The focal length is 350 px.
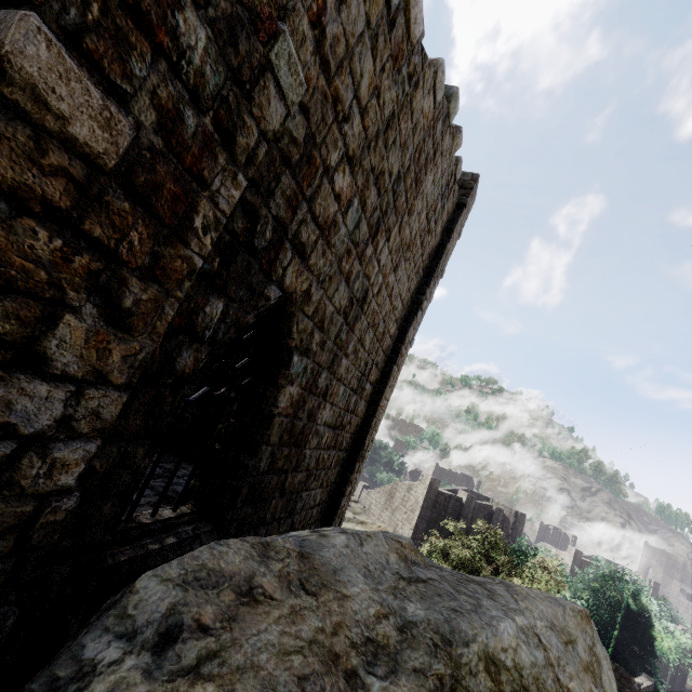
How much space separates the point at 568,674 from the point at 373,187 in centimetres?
610

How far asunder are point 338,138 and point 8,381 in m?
3.82

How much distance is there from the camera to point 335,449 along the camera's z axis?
841 centimetres

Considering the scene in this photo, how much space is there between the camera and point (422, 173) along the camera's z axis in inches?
286

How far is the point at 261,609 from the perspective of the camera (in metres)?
1.95

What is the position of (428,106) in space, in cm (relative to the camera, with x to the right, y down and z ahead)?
(149, -430, 622)

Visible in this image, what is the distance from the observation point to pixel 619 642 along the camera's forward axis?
30734 millimetres

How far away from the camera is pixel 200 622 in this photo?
5.53 ft

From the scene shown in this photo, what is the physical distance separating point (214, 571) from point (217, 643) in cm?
40

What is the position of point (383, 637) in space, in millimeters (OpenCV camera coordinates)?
(252, 1969, 2338)

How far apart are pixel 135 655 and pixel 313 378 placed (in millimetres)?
4446

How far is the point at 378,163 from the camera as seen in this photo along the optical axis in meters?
5.23

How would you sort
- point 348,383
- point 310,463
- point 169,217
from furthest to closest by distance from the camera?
point 348,383
point 310,463
point 169,217

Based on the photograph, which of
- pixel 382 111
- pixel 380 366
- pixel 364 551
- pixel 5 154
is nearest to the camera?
pixel 5 154

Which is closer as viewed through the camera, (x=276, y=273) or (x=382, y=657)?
(x=382, y=657)

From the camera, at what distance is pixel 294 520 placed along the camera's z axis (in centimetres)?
734

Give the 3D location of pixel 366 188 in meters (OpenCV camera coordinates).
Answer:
(0.30, -2.34, 5.14)

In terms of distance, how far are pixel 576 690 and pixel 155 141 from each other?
5363 millimetres

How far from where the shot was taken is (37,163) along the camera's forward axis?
55.7 inches

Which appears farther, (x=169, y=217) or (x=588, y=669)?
(x=588, y=669)

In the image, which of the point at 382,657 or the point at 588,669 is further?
the point at 588,669

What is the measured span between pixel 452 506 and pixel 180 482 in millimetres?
33254

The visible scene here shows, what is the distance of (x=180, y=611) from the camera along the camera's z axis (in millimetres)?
1680
